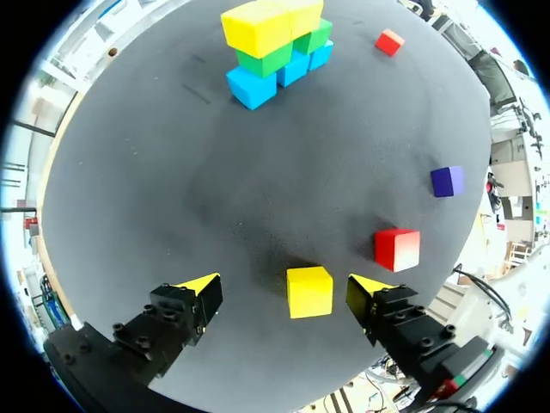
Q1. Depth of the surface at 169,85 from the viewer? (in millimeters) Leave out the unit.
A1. 136

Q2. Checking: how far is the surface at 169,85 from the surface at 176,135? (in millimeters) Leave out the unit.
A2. 75

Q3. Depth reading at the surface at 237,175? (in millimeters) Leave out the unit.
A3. 140

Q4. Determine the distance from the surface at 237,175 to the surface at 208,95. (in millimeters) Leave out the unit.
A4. 90

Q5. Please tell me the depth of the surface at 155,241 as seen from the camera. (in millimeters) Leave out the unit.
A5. 135

